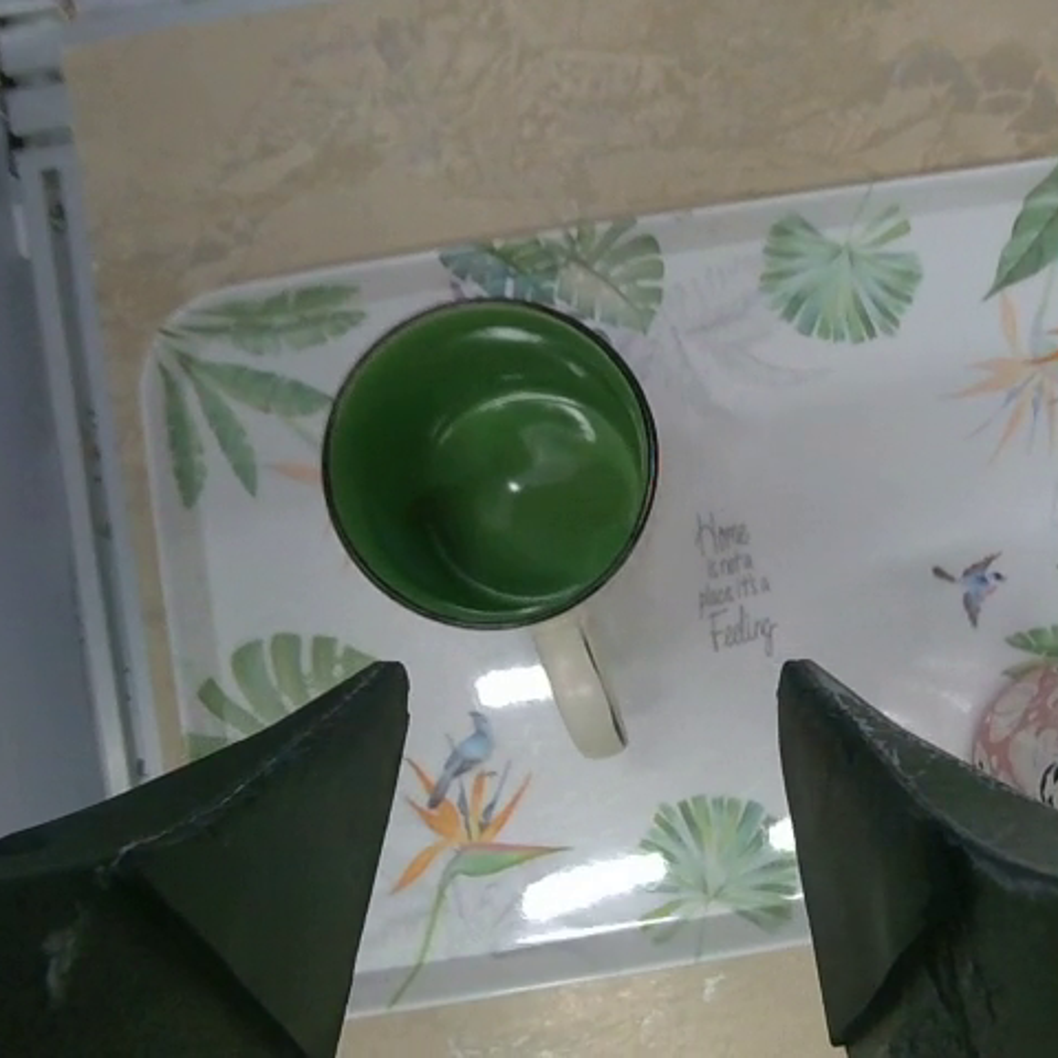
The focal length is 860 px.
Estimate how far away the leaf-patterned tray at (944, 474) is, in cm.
36.6
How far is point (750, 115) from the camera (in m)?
0.386
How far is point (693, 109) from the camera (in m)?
0.386
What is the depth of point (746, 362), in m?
0.372
